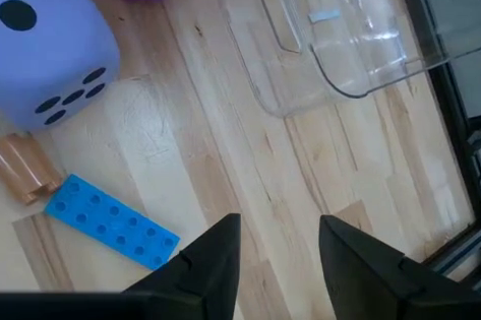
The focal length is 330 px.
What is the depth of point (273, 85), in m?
0.33
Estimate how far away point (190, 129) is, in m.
0.29
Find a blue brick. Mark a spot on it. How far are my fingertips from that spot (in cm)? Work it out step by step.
Where the fingertips would meet: pixel (282, 227), depth ~ 10.9 cm
Blue brick: pixel (112, 222), depth ~ 24.9 cm
Forward = object depth - fingertip depth = 24.9 - 10.9 = 14.0 cm
Right of the fingertips ~ -11.5 cm
Down from the fingertips ~ 2.1 cm
Straight-line distance = sqrt(forward**2 + right**2 + down**2) = sqrt(14.0**2 + (-11.5)**2 + 2.1**2) = 18.2 cm
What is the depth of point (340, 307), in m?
0.09
